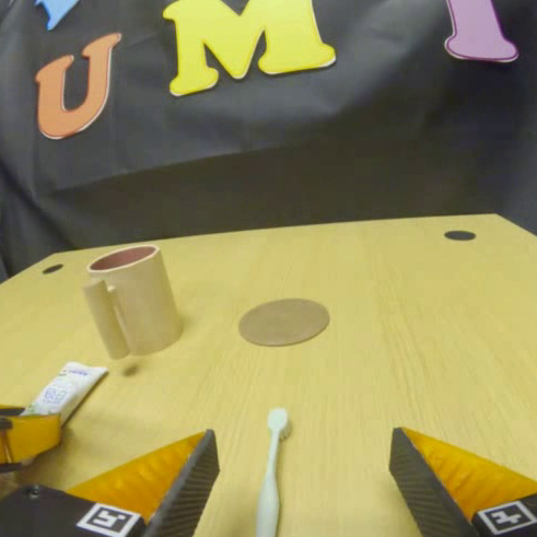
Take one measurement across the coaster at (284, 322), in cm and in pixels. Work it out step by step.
True span ~ 8.9 cm
Edges: (238, 328), (328, 315)
Span in the image = sqrt((328 - 238)**2 + (328 - 315)**2) = 91 px
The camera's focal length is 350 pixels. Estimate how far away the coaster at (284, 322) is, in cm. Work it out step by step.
Depth = focal length * true span / span in the image = 350 * 8.9 / 91 = 34.2 cm
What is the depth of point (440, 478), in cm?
9.5
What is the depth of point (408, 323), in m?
0.311
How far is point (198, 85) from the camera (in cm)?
58.9
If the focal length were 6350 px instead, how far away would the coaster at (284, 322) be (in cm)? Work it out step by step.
Depth = focal length * true span / span in the image = 6350 * 8.9 / 91 = 621.0 cm
